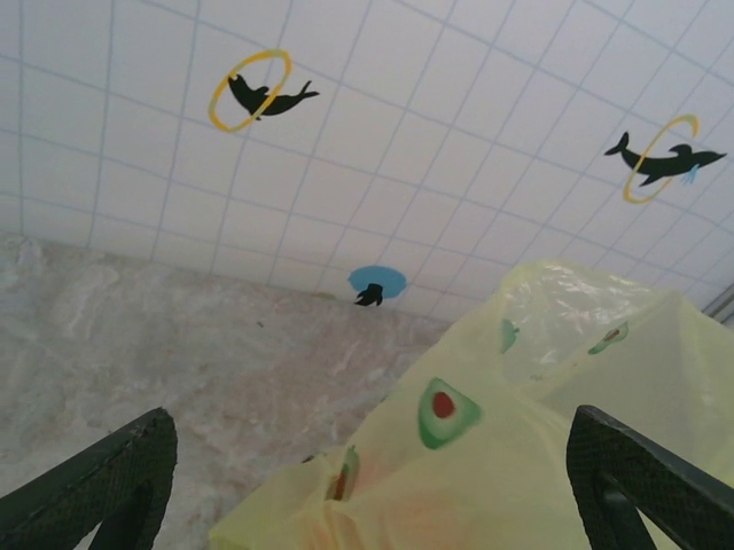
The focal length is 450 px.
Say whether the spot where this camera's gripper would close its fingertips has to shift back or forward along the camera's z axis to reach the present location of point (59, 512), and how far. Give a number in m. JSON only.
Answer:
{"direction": "back", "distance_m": 0.034}

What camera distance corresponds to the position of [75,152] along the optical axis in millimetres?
483

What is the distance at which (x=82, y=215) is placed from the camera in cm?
53.0

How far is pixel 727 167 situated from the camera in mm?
623

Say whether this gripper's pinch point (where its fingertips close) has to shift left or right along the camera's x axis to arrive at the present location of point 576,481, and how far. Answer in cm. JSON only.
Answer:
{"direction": "right", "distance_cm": 4.2}

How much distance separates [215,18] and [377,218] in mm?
289

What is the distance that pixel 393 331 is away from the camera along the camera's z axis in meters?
0.64

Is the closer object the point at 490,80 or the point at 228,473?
the point at 228,473

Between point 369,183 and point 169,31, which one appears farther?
point 369,183

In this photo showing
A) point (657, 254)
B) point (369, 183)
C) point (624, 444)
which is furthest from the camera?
point (657, 254)

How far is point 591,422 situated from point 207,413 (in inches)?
16.47

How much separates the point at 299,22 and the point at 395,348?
40.5 centimetres

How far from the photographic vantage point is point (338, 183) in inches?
21.87

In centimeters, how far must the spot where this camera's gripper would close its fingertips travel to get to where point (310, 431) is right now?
39.7

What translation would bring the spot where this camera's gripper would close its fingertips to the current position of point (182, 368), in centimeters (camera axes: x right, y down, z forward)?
(-19.1, 6.2, 37.0)

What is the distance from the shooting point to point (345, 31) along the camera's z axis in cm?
44.6

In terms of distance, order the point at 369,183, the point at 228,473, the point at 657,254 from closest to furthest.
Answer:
the point at 228,473, the point at 369,183, the point at 657,254

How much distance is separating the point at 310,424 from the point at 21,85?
44.3cm

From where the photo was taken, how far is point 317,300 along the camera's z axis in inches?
24.73

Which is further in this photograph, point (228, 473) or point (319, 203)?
point (319, 203)

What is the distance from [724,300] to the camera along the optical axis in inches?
31.29

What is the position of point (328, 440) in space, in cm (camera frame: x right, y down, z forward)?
(-3.9, 17.0, 46.8)

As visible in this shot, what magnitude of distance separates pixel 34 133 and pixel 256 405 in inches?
14.39

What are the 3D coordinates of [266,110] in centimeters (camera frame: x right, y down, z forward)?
(-10.7, -18.0, 48.5)

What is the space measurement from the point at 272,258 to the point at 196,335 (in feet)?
0.51

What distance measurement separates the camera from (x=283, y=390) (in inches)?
19.40

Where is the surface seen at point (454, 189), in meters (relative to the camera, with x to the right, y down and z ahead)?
(0.116, -0.114, 0.585)
